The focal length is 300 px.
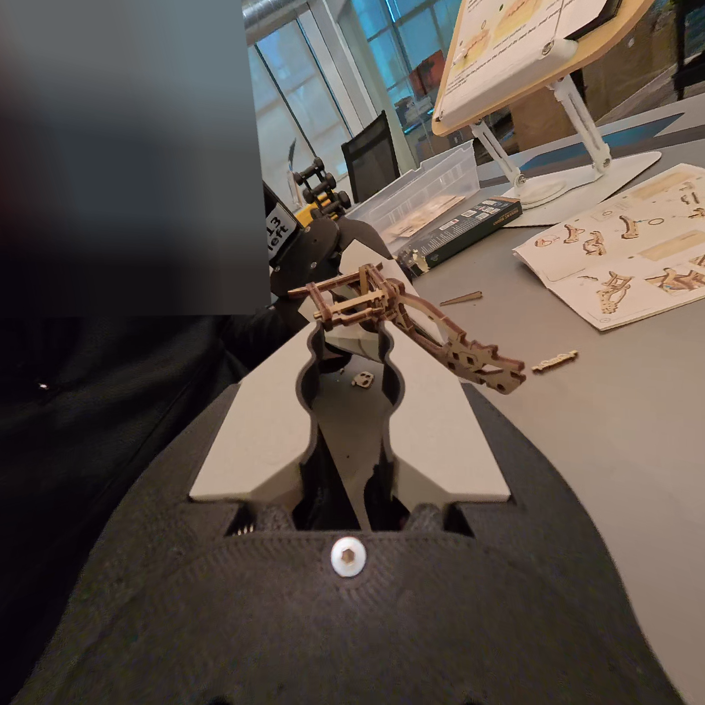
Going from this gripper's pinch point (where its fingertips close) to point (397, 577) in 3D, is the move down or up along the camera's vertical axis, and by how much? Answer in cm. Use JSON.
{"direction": "down", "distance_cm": 5.1}

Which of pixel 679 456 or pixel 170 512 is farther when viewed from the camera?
pixel 679 456

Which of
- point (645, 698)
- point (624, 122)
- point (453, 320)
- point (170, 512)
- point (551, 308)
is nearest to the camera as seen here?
point (645, 698)

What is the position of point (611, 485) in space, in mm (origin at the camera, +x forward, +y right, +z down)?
(152, 133, 69)

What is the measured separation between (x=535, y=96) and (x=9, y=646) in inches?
158.43

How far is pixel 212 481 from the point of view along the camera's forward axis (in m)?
0.065

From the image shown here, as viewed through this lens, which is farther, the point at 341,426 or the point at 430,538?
the point at 341,426

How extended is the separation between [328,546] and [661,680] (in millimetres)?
49

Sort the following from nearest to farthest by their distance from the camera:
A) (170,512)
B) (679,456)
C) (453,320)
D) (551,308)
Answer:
(170,512) < (679,456) < (551,308) < (453,320)

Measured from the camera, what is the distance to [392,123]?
4.674 m

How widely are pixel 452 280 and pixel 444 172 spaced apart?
14.15 inches

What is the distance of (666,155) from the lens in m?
0.371

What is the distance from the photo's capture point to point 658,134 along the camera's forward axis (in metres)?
0.427

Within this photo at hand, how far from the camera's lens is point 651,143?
41.9cm

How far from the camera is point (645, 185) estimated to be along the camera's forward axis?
303 millimetres

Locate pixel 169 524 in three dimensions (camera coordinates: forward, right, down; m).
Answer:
(0.057, -0.035, 0.033)

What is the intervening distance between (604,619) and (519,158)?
907 mm

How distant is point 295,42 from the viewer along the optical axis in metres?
4.229

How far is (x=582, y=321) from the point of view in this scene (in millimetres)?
242

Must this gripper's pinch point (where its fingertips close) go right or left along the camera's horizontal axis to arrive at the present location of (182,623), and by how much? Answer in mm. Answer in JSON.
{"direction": "left", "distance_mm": 25}

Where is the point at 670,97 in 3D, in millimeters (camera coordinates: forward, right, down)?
(2236, 2402, -1928)

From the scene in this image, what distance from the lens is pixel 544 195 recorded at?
445 millimetres

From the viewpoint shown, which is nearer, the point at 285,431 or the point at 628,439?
the point at 285,431

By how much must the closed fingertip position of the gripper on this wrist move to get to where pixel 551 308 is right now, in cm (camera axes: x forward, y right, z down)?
(12.0, 18.3, -2.6)

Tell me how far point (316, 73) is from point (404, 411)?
6077 mm

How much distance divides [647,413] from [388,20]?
253.07 inches

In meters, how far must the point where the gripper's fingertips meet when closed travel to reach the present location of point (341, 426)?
0.174
